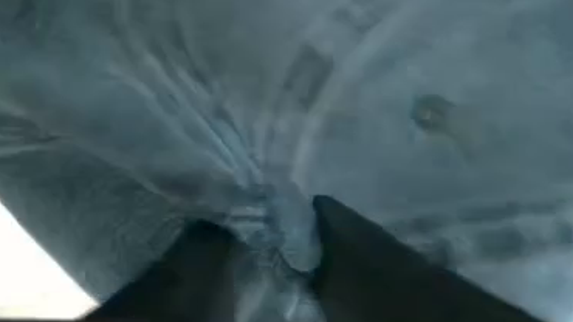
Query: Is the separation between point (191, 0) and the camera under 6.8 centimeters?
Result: no
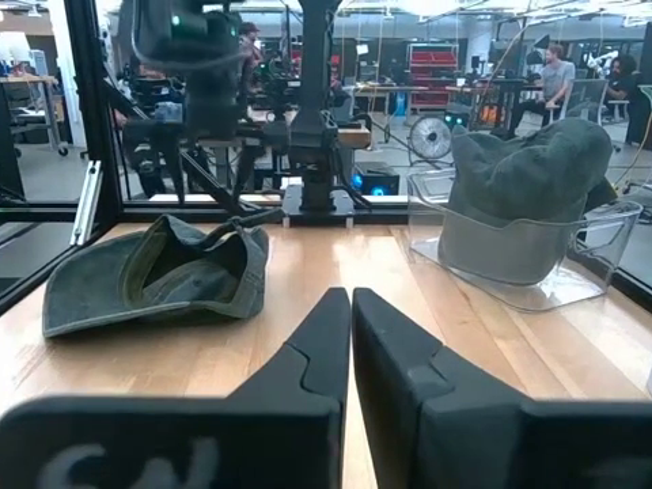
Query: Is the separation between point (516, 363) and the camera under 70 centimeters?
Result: yes
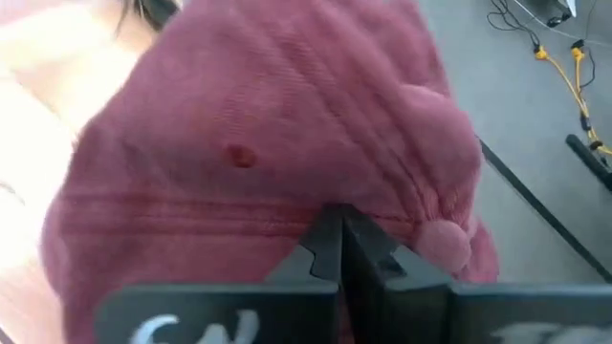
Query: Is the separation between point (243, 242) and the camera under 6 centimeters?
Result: no
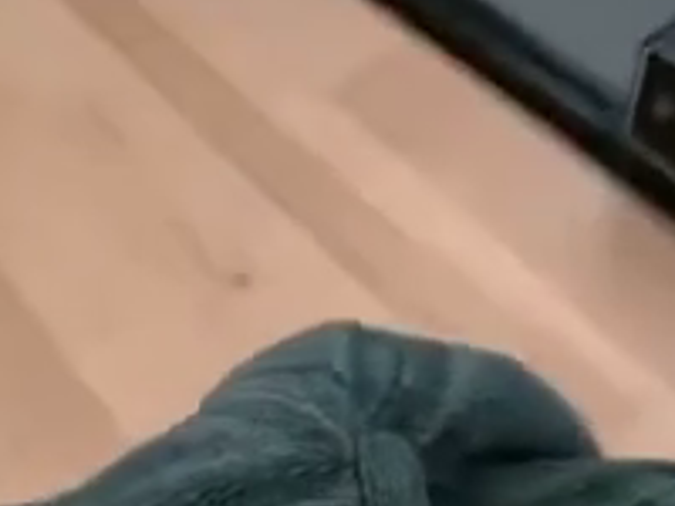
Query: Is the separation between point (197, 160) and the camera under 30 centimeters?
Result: no
